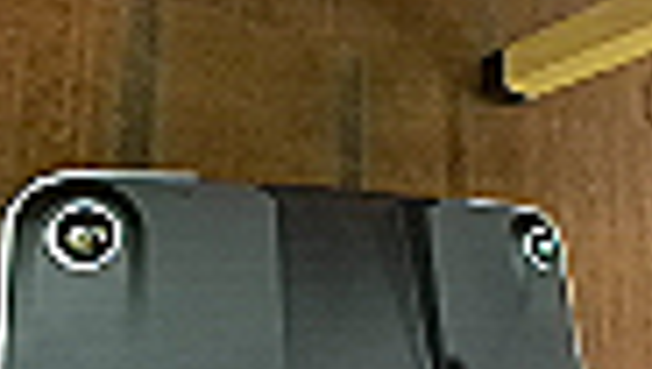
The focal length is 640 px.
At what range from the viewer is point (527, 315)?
77.2cm

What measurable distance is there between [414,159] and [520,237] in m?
0.342

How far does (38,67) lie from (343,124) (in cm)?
42.4

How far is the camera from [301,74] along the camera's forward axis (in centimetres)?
101.7

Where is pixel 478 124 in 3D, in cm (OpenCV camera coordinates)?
(28.7, -11.4, 118.6)

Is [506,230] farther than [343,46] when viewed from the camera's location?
No

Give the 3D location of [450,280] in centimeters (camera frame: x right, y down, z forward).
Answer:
(14.2, 11.0, 72.5)

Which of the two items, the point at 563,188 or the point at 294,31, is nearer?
the point at 294,31

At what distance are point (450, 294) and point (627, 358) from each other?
2.712 ft

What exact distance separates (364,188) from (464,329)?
1.229 ft

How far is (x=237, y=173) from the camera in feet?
3.090

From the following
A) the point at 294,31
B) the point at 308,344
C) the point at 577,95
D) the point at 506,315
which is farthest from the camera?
the point at 577,95

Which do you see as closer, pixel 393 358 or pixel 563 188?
pixel 393 358

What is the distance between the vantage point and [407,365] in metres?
0.704

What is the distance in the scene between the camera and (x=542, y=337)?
0.777m

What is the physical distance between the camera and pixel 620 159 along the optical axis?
1.388 metres

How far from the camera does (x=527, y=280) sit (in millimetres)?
783

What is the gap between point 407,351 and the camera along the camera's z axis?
70.9cm

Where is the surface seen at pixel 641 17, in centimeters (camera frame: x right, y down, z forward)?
(45.3, -24.2, 86.8)

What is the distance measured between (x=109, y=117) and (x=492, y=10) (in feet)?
2.484

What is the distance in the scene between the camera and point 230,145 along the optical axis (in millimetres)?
942

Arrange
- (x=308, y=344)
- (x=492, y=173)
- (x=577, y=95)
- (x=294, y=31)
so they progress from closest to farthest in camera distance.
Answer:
(x=308, y=344), (x=294, y=31), (x=492, y=173), (x=577, y=95)
